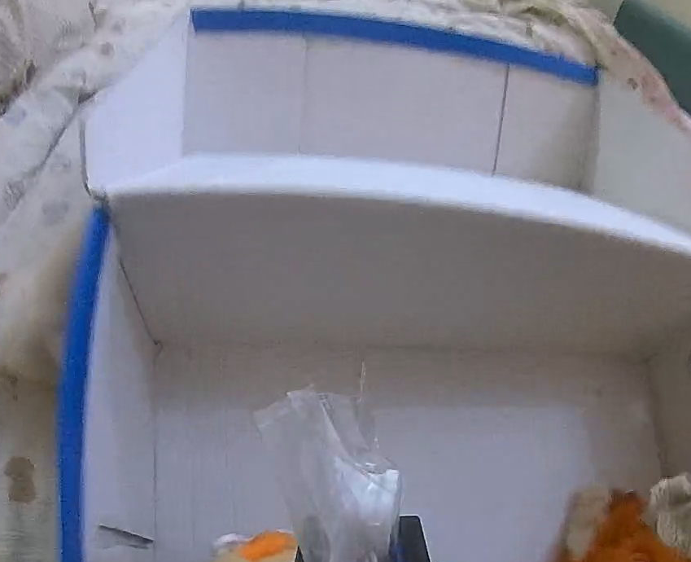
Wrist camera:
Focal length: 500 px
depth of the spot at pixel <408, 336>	27.2 cm.
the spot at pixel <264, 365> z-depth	26.8 cm.
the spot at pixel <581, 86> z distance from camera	38.9 cm.
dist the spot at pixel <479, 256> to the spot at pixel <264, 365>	12.9 cm.
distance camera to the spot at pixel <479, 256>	21.1 cm.
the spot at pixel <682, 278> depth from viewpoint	22.5 cm.
